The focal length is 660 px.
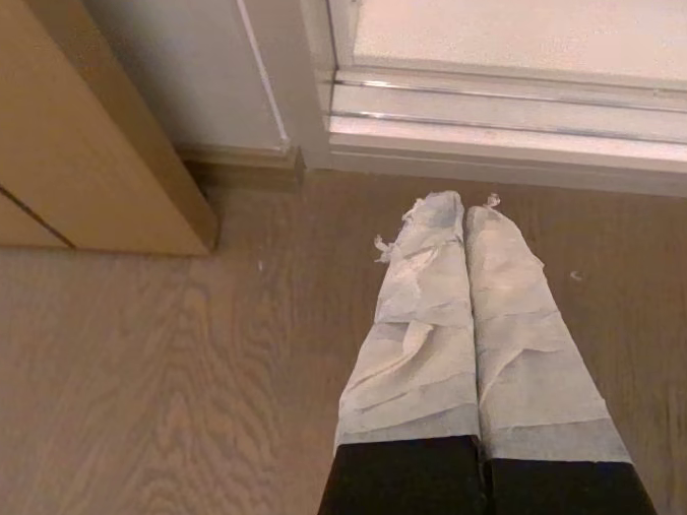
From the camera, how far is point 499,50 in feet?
2.546

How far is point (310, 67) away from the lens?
633 mm

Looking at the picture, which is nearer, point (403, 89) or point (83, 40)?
point (83, 40)

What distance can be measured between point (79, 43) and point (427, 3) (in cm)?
48.4

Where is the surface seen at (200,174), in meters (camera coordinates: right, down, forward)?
(-0.168, -0.100, 0.808)

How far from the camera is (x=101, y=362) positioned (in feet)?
2.500

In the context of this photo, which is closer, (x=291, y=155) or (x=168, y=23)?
(x=168, y=23)

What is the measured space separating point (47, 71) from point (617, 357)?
0.613 meters

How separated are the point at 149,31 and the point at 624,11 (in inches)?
22.06

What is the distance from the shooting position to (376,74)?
0.781 m

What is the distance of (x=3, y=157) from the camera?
23.05 inches

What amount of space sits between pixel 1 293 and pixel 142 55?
0.364m

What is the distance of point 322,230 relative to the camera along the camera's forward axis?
0.796m

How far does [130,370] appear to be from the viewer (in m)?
0.756

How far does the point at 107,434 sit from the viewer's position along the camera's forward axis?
0.733 metres

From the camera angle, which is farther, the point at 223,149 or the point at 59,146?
the point at 223,149

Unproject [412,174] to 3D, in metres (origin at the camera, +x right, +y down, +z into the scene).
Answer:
(0.086, -0.103, 0.810)
